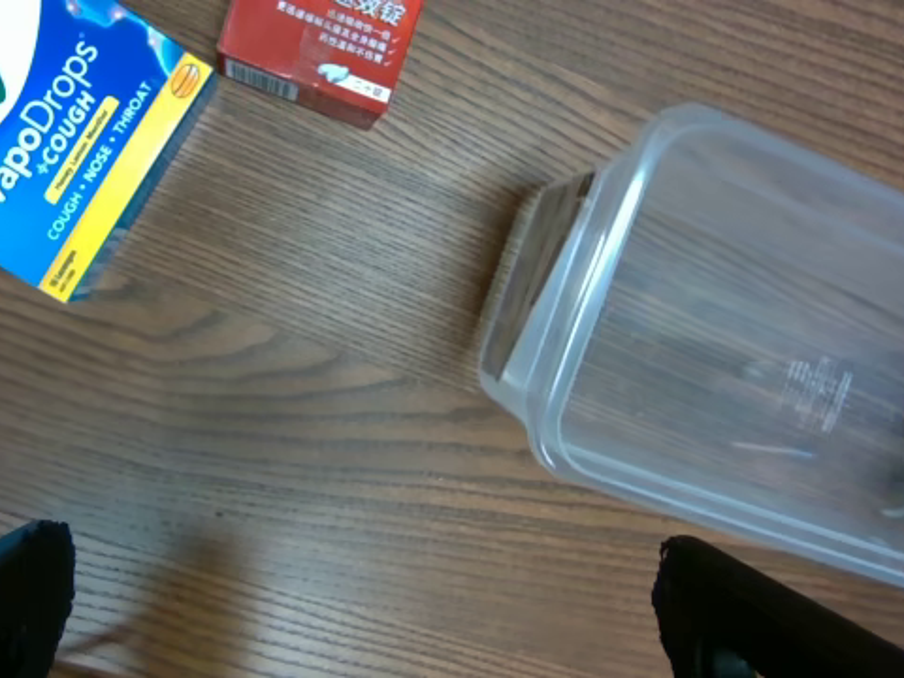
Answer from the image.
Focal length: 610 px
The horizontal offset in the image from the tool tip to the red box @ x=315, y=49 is 1.9 cm left.
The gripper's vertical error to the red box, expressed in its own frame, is 7.0 cm up.
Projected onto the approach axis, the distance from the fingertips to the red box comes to 20.0 cm.
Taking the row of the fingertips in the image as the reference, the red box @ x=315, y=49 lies above it.
